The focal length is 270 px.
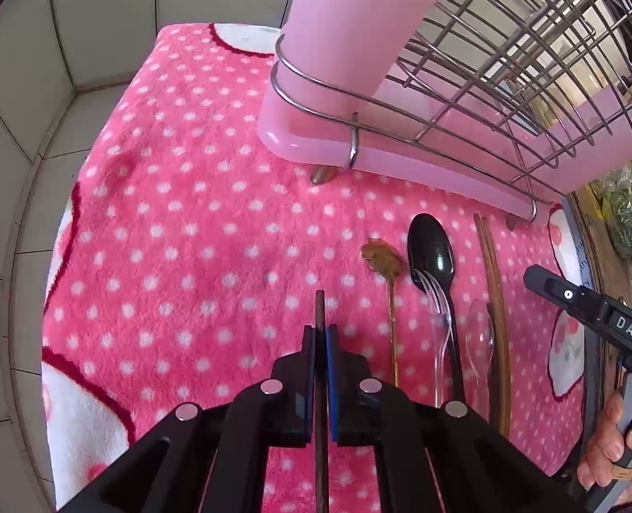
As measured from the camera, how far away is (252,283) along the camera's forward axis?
13.5cm

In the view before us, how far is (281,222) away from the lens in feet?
0.497

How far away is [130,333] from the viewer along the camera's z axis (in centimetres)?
10.6

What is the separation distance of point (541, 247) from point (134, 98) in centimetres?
39.7

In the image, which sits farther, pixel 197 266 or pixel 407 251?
pixel 407 251

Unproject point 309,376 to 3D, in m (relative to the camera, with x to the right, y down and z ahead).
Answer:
(-0.002, 0.036, 0.078)

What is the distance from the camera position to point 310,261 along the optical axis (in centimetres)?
14.8

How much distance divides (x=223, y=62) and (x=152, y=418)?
0.807 feet

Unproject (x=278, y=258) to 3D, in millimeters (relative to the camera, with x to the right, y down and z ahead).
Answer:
(-20, 1, 144)

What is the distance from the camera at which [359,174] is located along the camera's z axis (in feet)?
0.577

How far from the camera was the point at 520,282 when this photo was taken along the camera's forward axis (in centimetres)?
19.5

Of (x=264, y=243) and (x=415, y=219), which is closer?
(x=264, y=243)

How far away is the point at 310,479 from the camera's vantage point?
109 millimetres

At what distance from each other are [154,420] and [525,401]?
0.899 ft

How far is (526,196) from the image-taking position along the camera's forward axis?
7.00 inches

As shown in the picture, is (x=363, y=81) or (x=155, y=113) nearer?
(x=363, y=81)

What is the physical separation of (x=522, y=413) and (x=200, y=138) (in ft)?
1.074
